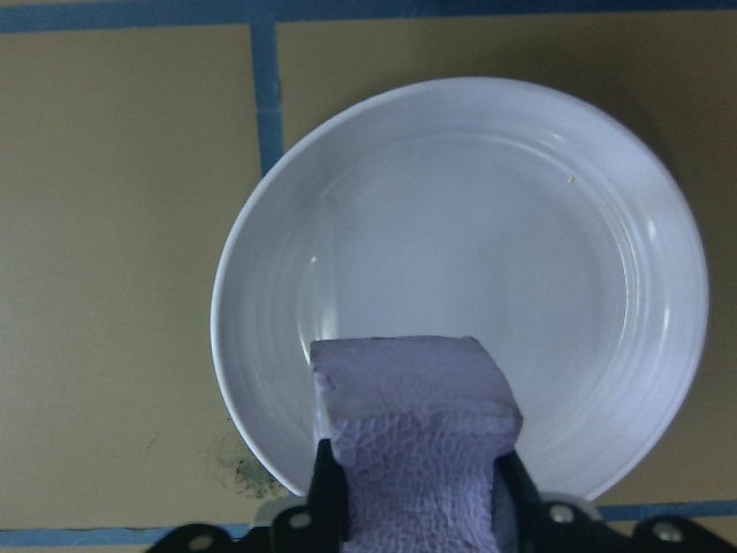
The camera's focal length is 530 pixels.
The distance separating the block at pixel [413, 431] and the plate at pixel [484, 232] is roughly 0.11 m.
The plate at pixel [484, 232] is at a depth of 0.23 m.
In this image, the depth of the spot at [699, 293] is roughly 0.21 m.
